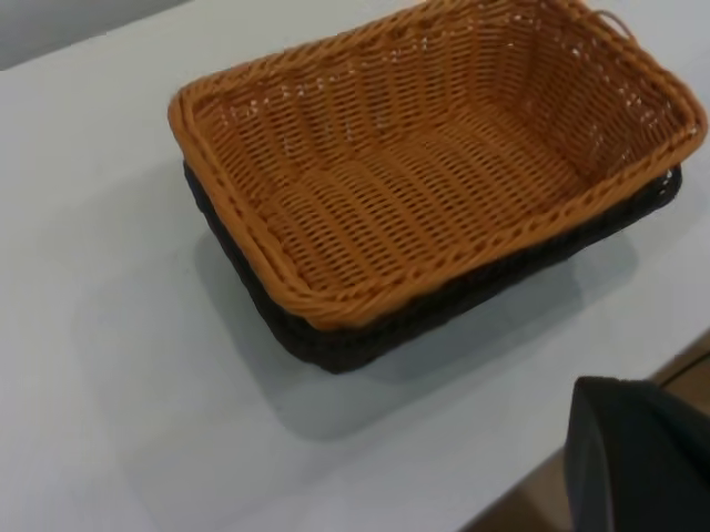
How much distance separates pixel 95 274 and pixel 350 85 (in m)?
0.239

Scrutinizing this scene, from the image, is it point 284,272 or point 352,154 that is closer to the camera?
point 284,272

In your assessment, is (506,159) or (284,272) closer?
(284,272)

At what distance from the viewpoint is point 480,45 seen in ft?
1.781

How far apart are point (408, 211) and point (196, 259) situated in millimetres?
169

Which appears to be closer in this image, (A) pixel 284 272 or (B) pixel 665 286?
(A) pixel 284 272

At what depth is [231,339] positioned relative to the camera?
48.8cm

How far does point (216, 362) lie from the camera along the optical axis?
478mm

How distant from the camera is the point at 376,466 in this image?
1.435ft

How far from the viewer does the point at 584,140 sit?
521 mm

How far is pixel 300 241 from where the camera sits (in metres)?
0.495

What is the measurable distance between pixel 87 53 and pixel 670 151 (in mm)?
541

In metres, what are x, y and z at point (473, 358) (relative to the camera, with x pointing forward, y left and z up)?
(0.483, -0.079, -0.060)

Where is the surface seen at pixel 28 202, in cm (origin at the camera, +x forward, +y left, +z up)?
(56.0, 27.3, 5.9)

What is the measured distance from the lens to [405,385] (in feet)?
1.544

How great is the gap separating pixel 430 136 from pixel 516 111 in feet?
0.250

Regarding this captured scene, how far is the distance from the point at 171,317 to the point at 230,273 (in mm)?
55

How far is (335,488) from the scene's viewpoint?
42.9cm

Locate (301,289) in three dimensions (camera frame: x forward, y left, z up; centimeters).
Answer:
(36.7, 3.3, -0.9)

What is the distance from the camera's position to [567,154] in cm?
53.9

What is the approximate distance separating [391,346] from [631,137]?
0.229 m
